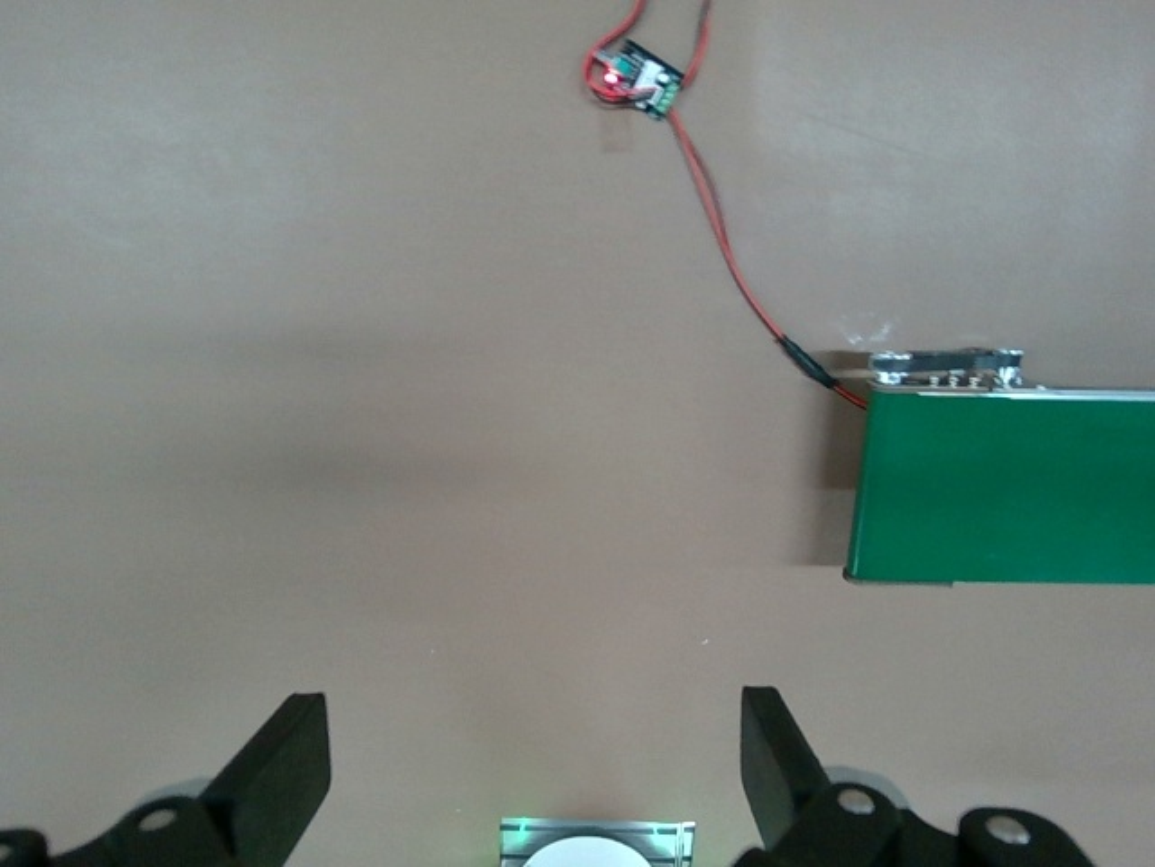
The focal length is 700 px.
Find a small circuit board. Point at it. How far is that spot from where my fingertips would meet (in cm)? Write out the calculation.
Where the fingertips would meet: pixel (539, 706), depth ≈ 16.4 cm
Small circuit board: pixel (636, 71), depth ≈ 49.3 cm
Forward = object depth - fingertip depth = 49.3 - 16.4 = 32.9 cm
Right of the fingertips ≈ 4.8 cm
Down from the fingertips ≈ -32.5 cm
Distance = √(forward² + right² + down²) = √(32.9² + 4.8² + (-32.5)²) = 46.5 cm
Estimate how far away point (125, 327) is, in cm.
56.0
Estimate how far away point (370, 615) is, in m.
0.632
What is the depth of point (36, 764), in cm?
68.3
